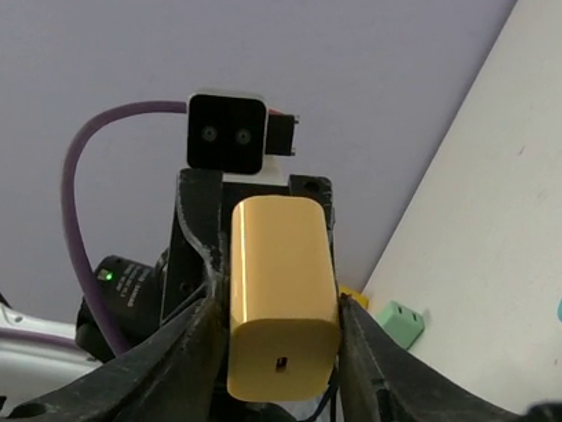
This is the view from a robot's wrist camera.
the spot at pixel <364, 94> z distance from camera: 74 cm
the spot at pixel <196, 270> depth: 24 cm
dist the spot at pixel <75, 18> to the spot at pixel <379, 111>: 41 cm
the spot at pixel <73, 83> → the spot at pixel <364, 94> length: 38 cm
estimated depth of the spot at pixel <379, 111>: 74 cm
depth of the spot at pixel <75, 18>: 70 cm
